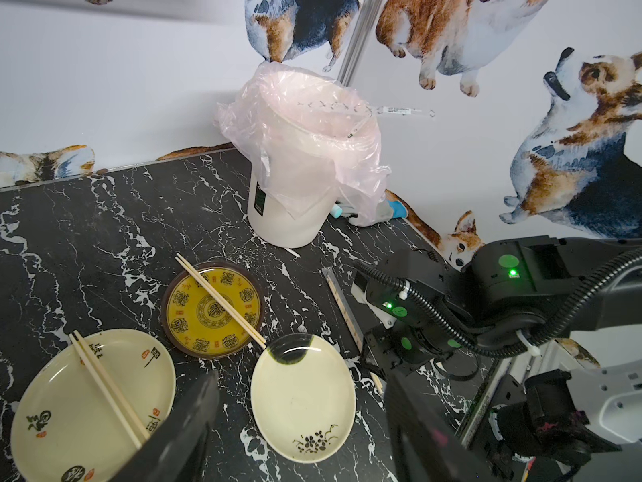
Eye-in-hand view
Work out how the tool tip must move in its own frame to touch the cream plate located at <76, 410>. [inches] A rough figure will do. 10 in left, then 8 in down, then 5 in forward.
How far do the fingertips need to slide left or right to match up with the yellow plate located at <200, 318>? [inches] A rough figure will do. 6 in left.
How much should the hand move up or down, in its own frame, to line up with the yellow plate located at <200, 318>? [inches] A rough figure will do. 8 in down.
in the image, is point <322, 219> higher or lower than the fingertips Higher.
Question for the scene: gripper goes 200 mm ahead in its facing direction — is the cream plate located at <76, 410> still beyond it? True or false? False.
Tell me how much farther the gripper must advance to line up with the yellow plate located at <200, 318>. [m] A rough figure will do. 0.24 m.
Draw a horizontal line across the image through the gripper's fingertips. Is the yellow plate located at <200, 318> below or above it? Above.
